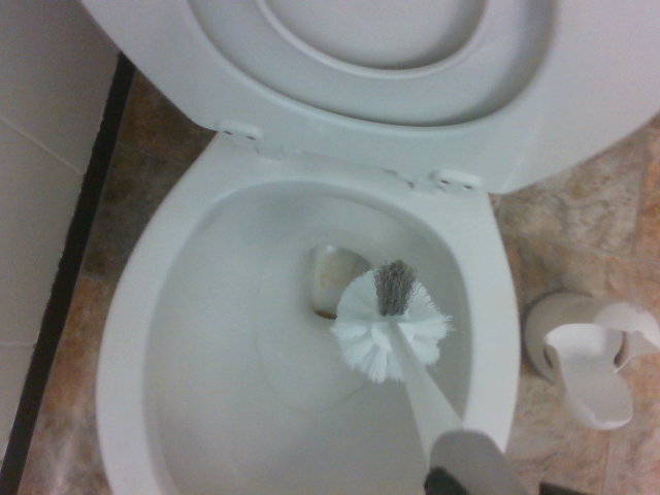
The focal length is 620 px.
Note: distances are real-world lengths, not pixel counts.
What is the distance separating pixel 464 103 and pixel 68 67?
54.1 centimetres

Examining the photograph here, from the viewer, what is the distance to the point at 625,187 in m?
0.954

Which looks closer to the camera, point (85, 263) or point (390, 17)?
point (390, 17)

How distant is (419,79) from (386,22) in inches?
1.78

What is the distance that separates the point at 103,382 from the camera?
0.534 meters

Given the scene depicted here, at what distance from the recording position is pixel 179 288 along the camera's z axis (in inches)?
23.28

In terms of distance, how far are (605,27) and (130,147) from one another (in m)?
0.758

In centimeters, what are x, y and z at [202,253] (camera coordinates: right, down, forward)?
(-12.6, 1.2, 61.1)

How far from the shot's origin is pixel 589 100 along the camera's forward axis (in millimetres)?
379

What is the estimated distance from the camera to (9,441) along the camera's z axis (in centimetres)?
80.9

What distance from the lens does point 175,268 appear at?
57.0 cm

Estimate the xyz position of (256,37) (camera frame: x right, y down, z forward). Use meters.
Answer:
(-0.050, -0.136, 0.419)

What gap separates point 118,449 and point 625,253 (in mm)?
755

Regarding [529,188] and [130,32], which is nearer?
[130,32]

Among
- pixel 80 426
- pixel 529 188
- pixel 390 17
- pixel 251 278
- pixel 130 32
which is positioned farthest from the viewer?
pixel 529 188

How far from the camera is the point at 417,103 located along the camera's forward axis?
0.435 metres

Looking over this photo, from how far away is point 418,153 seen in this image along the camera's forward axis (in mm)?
479

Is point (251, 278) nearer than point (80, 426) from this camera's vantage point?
Yes

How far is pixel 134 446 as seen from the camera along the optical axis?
0.525 metres

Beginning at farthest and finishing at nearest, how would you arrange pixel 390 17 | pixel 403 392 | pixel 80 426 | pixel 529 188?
pixel 529 188, pixel 80 426, pixel 403 392, pixel 390 17

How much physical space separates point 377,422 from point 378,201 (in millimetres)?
241

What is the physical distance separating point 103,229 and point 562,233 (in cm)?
67.8

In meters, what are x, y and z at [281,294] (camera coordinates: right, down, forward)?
(-0.060, 0.064, 0.745)
